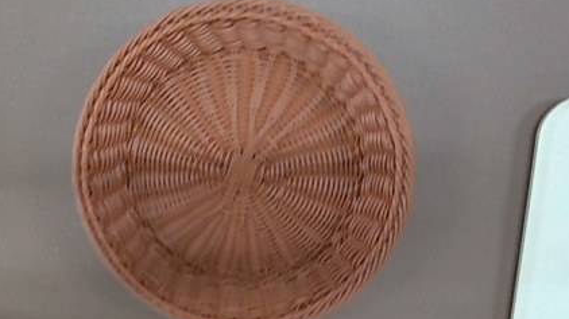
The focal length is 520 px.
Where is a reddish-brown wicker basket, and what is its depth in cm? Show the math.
Position in the image: (243, 143)
Edges: (125, 46), (364, 283)
Size in the image = sqrt((364 - 125)^2 + (283 - 46)^2) = 337 px
Actual size ≈ 28.9 cm
Distance from the camera = focal length * actual size / size in the image = 520 * 28.9 / 337 = 44.6 cm
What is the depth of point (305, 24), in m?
0.408
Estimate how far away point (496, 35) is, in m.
0.457
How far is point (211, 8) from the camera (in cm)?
40.9
